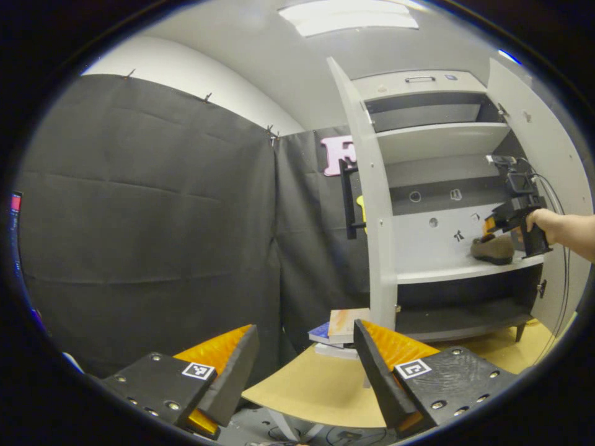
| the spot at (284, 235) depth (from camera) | 123.4 centimeters |
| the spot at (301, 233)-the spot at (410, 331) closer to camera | The spot at (410, 331) |
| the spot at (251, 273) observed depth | 105.6 centimeters |
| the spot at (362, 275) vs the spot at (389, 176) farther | The spot at (362, 275) |
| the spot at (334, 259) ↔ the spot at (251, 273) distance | 48.4 centimeters |
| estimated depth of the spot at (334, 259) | 111.6 centimeters |
